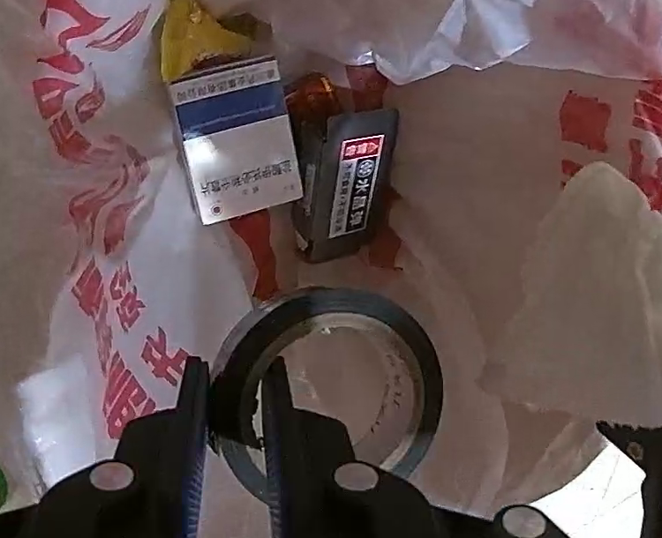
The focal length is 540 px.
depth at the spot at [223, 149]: 258 millimetres
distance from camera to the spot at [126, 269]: 205 millimetres
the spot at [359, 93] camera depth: 294 millimetres
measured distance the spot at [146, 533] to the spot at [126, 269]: 153 millimetres
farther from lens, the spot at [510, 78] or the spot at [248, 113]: the spot at [248, 113]
